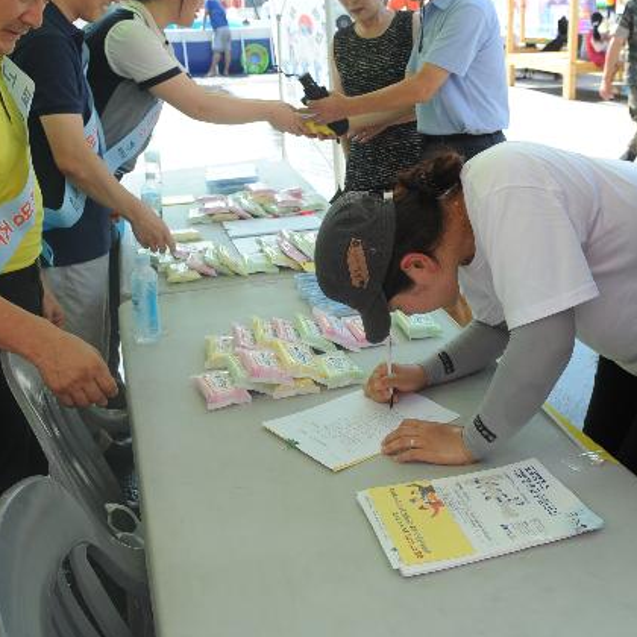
Side to side, the width of the clear plastic bottle at (144, 301) is about 0.05 meters.
In the real scene, the man in navy blue shirt at (79, 131) and the clear plastic bottle at (144, 301) are separated by 0.41 meters, point to point.
The camera is separated from the tent pole at (329, 2) by 4.57 meters.
